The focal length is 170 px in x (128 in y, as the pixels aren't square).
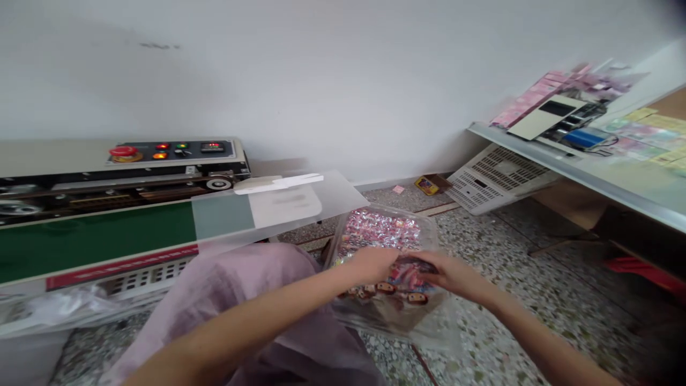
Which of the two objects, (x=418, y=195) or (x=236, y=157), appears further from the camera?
(x=418, y=195)

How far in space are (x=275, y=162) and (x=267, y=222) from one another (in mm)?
480

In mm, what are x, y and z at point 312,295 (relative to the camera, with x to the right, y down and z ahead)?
(-34, 182, 222)

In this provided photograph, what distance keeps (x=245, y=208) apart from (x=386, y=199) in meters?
1.01

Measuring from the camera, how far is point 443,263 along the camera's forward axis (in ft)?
1.01

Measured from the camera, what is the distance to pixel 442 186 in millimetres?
1385

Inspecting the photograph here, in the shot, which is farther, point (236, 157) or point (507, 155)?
point (507, 155)

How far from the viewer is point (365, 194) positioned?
1.22 metres

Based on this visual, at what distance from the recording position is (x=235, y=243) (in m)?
0.34

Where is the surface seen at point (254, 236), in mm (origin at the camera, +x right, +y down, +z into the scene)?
(-177, 124, 356)

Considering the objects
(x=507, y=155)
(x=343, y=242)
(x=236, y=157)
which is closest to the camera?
(x=236, y=157)

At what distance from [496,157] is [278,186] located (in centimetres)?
136.9

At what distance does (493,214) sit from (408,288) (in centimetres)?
153.0

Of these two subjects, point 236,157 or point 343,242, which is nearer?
point 236,157

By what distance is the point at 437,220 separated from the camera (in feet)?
3.86

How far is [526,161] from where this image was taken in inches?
37.54

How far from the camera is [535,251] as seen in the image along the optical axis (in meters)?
1.23

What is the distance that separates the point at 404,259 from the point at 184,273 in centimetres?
41.3

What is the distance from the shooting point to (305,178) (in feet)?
1.63

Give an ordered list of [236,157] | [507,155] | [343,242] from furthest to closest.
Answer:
1. [507,155]
2. [343,242]
3. [236,157]

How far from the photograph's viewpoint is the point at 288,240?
85.9cm

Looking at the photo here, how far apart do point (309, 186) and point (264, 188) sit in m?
0.12

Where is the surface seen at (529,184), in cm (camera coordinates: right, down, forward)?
(115.4, -6.2, 100.0)
